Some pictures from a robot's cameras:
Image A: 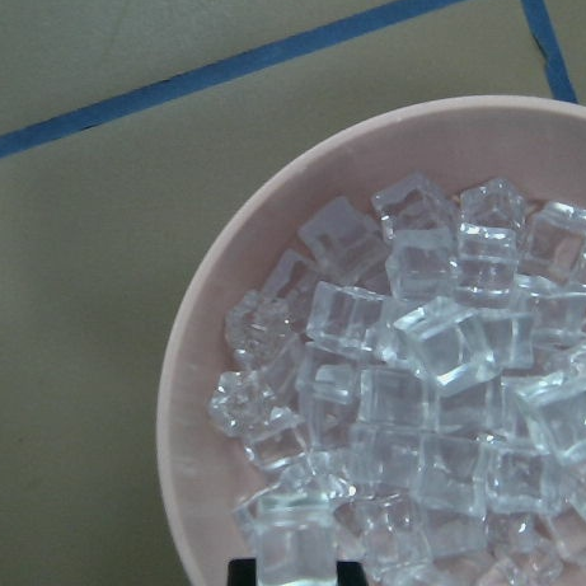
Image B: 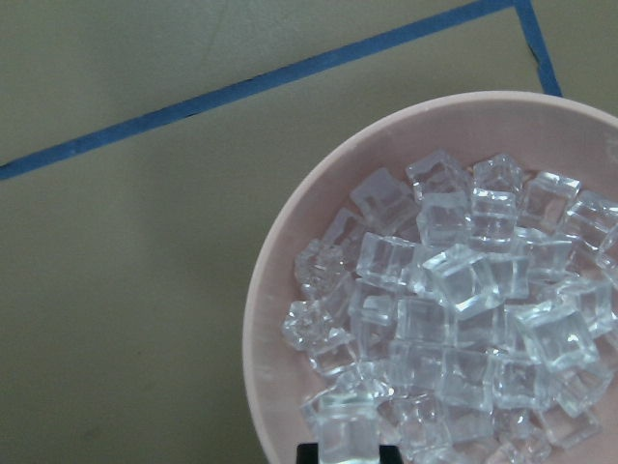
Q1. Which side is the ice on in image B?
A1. Right

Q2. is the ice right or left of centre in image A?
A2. Right

